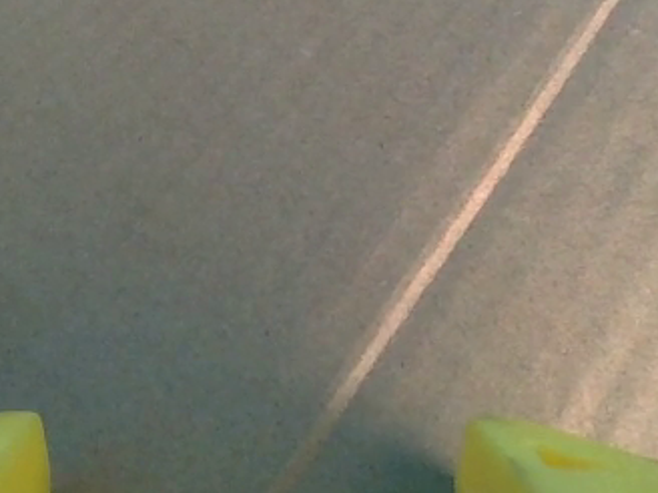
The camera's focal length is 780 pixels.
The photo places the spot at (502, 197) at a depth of 122 mm.
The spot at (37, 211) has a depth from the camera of 123 mm.
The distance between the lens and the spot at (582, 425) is 107 mm.
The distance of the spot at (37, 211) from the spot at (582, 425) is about 86 mm.
